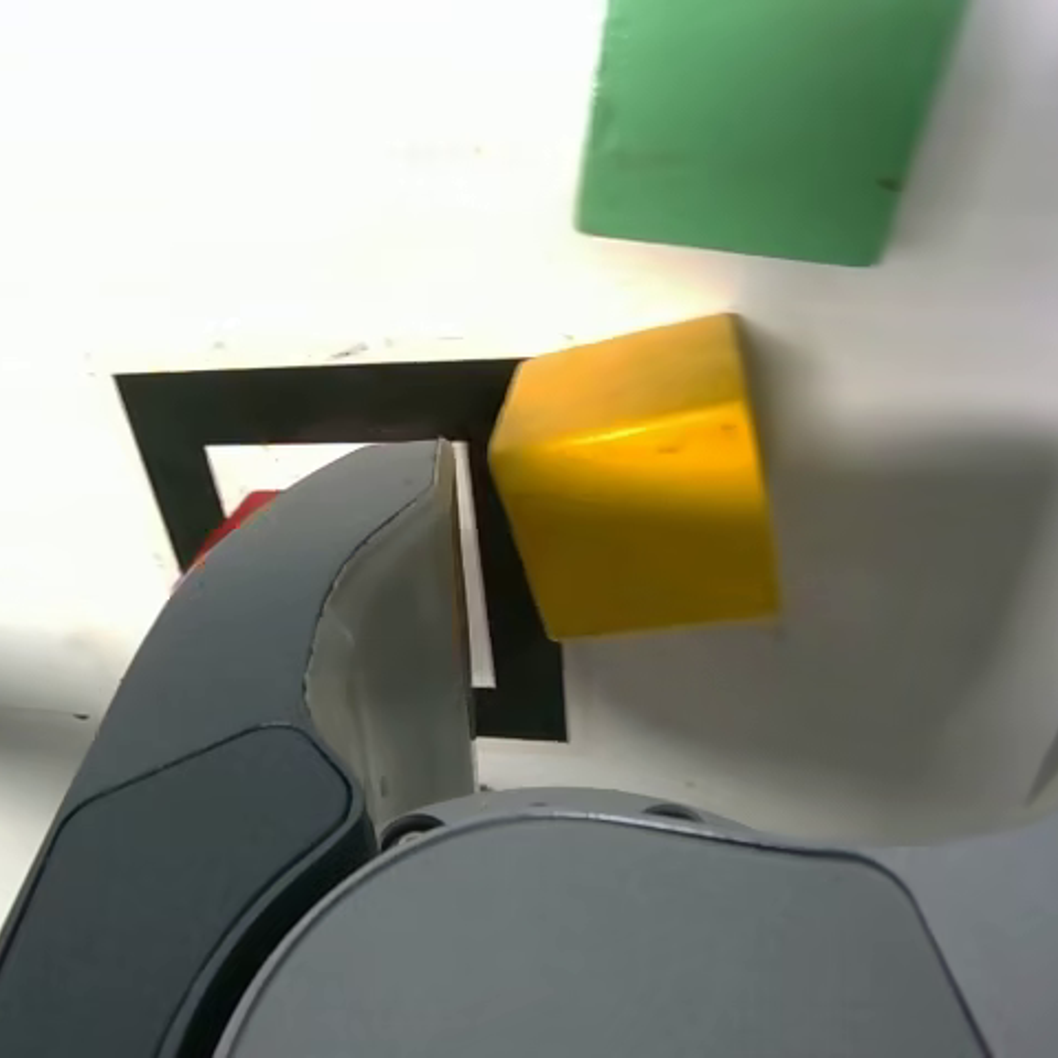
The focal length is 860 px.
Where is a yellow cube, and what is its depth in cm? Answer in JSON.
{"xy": [624, 461], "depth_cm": 13.5}
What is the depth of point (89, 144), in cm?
16.7
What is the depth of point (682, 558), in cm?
14.3
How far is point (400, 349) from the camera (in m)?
0.176
